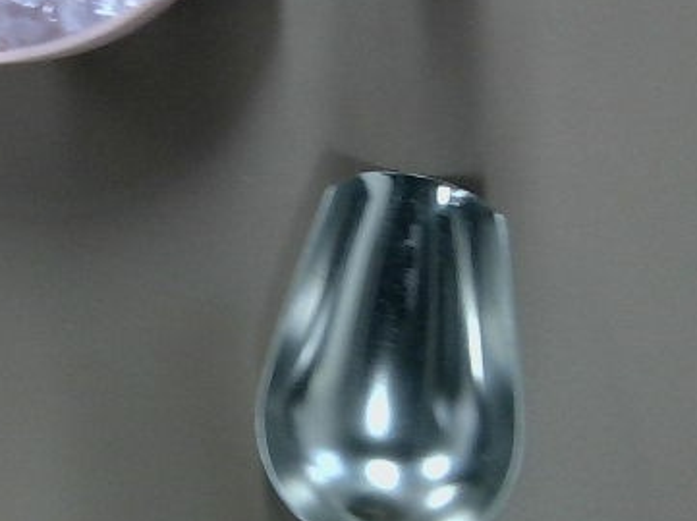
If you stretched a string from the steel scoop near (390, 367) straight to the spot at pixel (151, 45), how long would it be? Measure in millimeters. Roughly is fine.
Roughly 166 mm

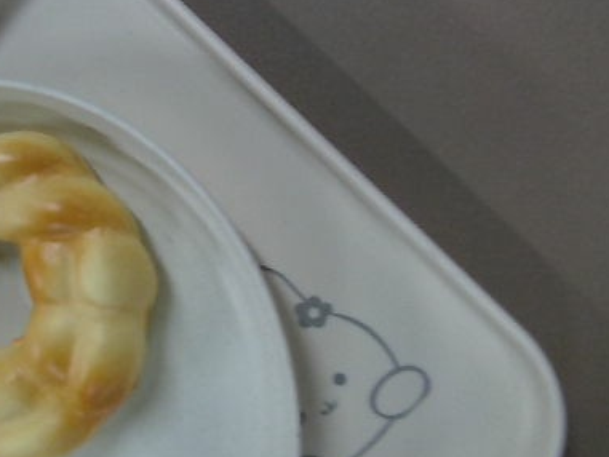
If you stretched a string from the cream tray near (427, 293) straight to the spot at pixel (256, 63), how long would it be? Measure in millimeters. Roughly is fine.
Roughly 79 mm

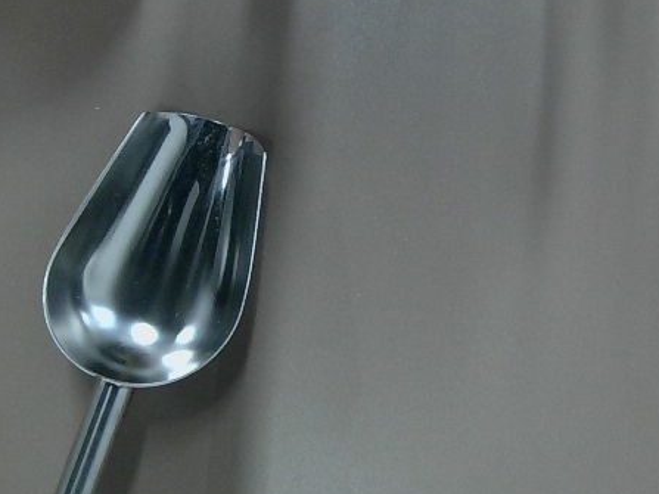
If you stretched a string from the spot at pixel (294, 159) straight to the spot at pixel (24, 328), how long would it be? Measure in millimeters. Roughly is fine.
Roughly 172 mm

